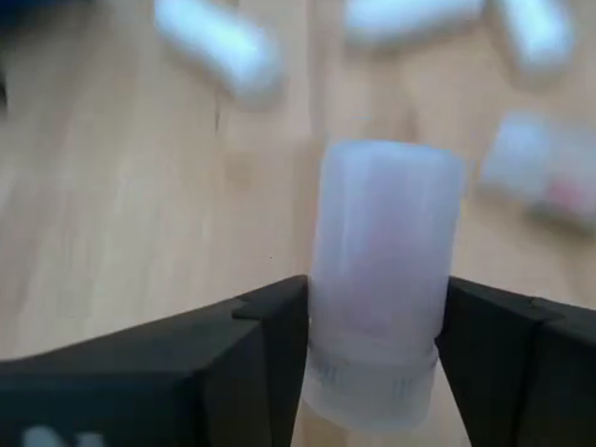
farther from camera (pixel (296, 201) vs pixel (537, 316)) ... Pixel (296, 201).
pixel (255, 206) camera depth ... 178 mm.
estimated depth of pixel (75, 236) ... 178 mm.
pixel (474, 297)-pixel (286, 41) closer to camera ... Pixel (474, 297).
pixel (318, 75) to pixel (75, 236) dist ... 143 mm.
